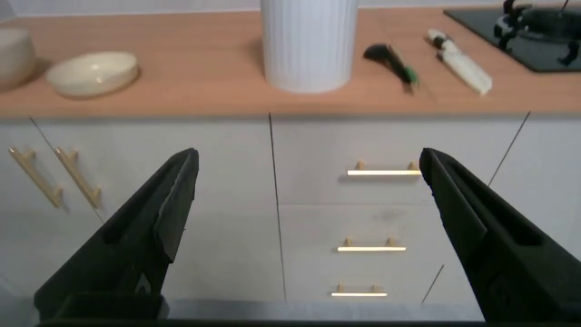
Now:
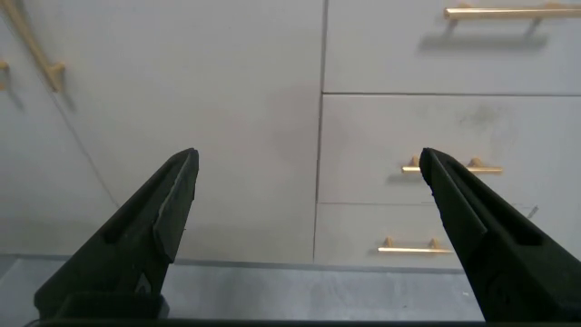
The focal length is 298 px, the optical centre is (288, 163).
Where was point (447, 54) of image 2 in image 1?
[354, 186]
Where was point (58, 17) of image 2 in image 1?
[98, 169]
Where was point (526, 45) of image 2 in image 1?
[405, 182]
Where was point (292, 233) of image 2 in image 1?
[267, 281]
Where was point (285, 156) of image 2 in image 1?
[255, 237]
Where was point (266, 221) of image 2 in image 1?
[246, 273]
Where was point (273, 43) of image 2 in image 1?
[240, 182]
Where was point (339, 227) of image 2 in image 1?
[301, 277]
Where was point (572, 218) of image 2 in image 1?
hidden
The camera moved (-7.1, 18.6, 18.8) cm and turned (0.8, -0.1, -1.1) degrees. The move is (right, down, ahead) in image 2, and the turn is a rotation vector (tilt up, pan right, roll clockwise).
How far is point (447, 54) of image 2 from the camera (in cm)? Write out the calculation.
In image 1: (354, 186)
Lens distortion: small
Corrected for the turn = (354, 186) rotated by (-0.8, 0.1, 1.1) degrees = (354, 191)
Parallax in y = 191 - 54 = 137 px
Pixels from centre = 191 - 163 = 28 px
Depth = (focal length * move down - pixels from centre * move ahead) / parallax = (298 * 18.6 - 28 * 18.8) / 137 = (5542.8 - 526.4) / 137 = 5016.4 / 137 = 36.6 cm
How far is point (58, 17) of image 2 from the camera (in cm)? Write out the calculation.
In image 1: (98, 169)
Lens distortion: small
Corrected for the turn = (98, 169) rotated by (-0.8, 0.1, 1.1) degrees = (99, 170)
Parallax in y = 170 - 17 = 153 px
Pixels from centre = 170 - 163 = 7 px
Depth = (focal length * move down - pixels from centre * move ahead) / parallax = (298 * 18.6 - 7 * 18.8) / 153 = (5542.8 - 131.6) / 153 = 5411.2 / 153 = 35.4 cm
